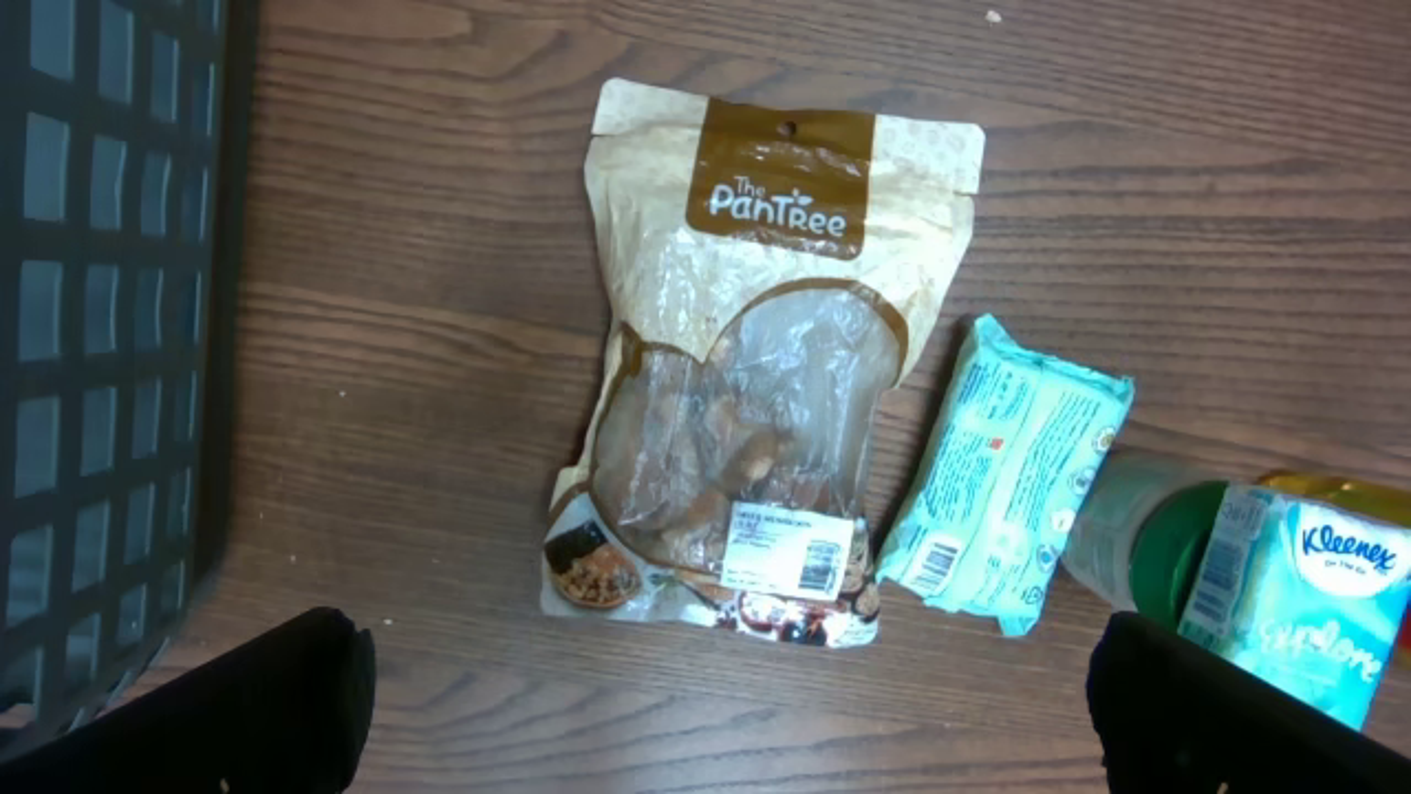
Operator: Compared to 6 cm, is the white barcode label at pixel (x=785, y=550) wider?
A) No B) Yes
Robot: A) No
